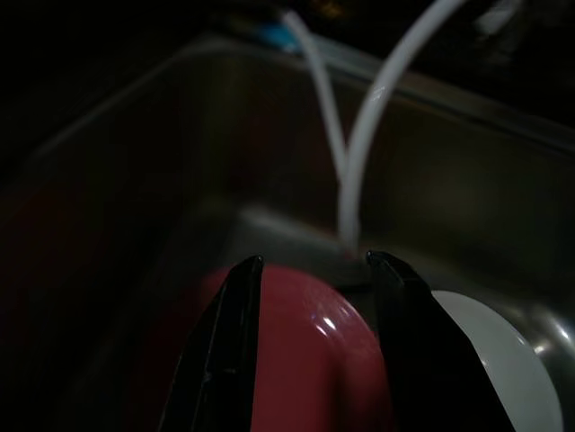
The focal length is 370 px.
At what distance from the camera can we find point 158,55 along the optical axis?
9.42 inches

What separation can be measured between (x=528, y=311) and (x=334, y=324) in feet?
0.771

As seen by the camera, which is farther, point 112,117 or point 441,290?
point 441,290

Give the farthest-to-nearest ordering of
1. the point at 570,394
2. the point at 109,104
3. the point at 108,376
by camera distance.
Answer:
the point at 570,394 > the point at 108,376 > the point at 109,104

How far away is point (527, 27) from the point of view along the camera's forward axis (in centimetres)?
31.2

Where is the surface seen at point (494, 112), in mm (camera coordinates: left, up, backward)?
(-181, 79, -313)

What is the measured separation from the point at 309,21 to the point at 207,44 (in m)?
0.100

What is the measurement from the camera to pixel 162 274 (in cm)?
32.3

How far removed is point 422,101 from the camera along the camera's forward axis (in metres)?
0.313

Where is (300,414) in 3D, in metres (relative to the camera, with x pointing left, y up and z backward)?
(-0.011, -0.159, -0.272)

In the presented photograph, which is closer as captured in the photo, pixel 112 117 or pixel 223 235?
pixel 112 117

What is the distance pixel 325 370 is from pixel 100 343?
177 millimetres

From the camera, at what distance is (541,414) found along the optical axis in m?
0.322

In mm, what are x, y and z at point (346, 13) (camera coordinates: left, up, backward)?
(-55, 173, -329)

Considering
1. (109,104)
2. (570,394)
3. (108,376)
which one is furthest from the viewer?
(570,394)

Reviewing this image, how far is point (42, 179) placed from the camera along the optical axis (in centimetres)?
17.3

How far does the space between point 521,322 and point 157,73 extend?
16.58 inches

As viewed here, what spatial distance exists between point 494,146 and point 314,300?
0.205 metres

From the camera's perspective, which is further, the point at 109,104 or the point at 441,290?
the point at 441,290

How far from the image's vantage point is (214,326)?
0.075 m

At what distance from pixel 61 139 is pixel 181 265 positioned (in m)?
0.183

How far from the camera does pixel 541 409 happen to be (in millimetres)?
323

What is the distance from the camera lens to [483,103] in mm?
315
